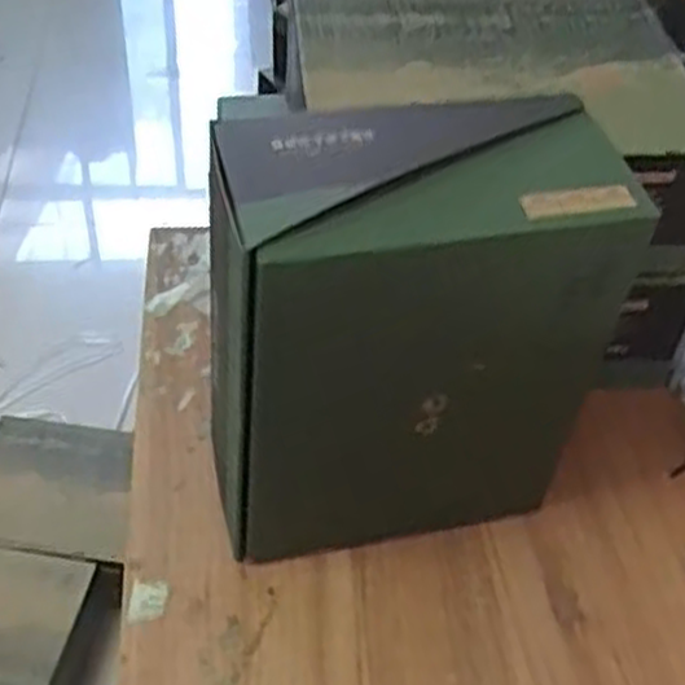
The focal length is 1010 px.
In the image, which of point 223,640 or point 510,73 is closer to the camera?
point 223,640

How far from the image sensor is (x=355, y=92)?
0.814 meters

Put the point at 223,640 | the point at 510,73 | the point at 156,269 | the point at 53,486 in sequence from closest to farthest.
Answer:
the point at 223,640, the point at 510,73, the point at 156,269, the point at 53,486

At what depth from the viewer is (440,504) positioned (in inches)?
31.01

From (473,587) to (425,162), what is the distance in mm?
344

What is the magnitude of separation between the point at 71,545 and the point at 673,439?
0.954 meters

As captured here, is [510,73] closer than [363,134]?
No

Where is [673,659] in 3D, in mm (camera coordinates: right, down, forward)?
(244, 234, 753)

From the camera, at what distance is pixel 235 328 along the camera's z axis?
0.632 meters

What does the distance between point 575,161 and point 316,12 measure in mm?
324

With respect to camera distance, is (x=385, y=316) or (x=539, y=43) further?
(x=539, y=43)

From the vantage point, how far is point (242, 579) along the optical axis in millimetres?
784

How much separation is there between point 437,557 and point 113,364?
4.191ft

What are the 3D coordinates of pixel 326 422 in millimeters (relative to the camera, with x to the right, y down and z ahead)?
(-11, 55, 695)

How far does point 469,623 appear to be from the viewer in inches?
30.22

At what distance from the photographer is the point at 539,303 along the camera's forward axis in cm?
64.5

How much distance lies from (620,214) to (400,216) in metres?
0.138

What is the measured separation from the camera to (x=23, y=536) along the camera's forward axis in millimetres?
1555

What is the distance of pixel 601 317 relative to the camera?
67.4cm

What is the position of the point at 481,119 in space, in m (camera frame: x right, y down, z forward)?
(0.089, -0.144, 0.655)

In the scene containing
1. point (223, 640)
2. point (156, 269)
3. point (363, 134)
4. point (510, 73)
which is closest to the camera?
point (363, 134)

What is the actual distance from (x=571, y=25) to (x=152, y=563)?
0.596m

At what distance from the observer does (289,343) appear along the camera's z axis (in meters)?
0.626
